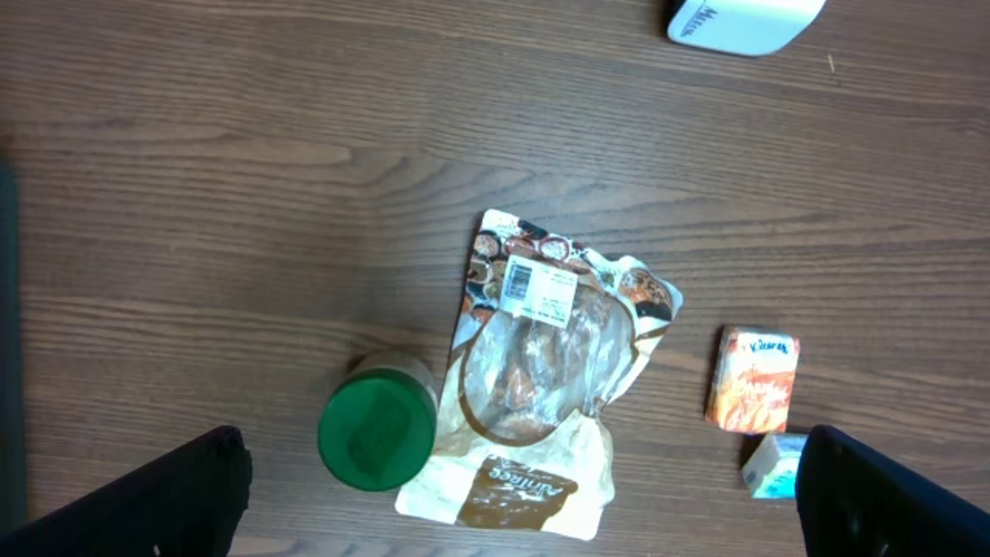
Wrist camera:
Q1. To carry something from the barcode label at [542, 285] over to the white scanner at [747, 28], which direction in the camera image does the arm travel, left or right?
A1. right

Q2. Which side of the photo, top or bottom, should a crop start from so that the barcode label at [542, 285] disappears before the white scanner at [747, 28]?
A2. bottom

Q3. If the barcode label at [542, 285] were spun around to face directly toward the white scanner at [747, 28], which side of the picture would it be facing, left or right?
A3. right

